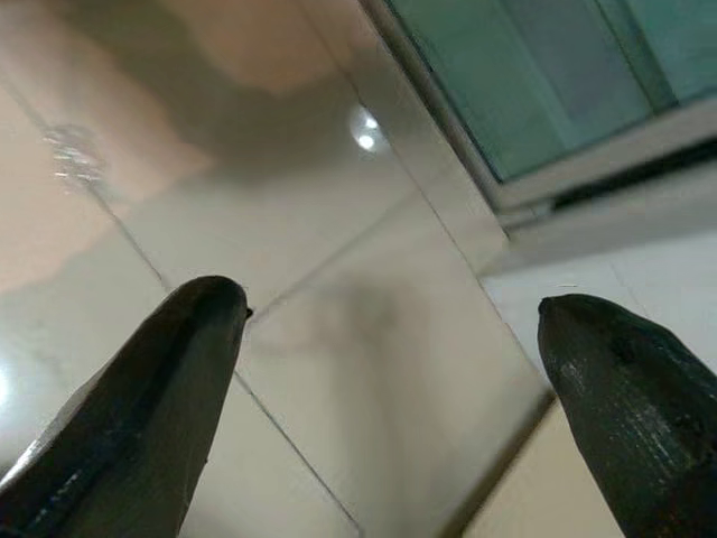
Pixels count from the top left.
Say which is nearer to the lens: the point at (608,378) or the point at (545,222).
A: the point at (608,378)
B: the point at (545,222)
A: the point at (608,378)
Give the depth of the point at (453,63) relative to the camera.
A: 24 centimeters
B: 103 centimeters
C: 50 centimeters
B: 103 centimeters
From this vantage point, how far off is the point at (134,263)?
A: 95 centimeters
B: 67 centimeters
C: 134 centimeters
B: 67 centimeters
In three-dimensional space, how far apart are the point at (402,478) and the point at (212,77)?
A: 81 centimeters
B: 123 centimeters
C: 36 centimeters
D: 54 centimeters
A: 81 centimeters
